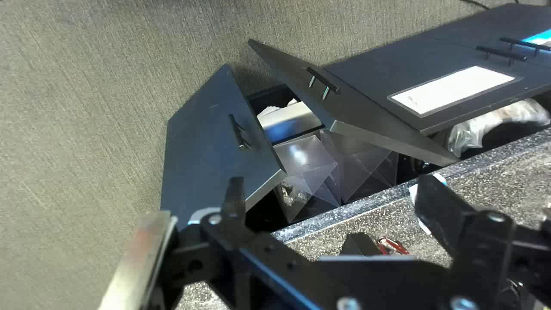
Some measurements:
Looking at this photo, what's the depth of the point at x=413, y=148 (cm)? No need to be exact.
Roughly 56 cm.
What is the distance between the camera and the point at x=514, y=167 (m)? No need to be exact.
The camera is 0.59 m from the point at x=514, y=167.
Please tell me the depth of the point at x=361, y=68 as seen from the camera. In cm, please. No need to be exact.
About 113 cm from the camera.
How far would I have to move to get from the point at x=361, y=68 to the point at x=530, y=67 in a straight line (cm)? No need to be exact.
Roughly 48 cm.
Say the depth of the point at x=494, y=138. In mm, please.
Maybe 797 mm.
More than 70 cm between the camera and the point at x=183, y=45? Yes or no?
Yes
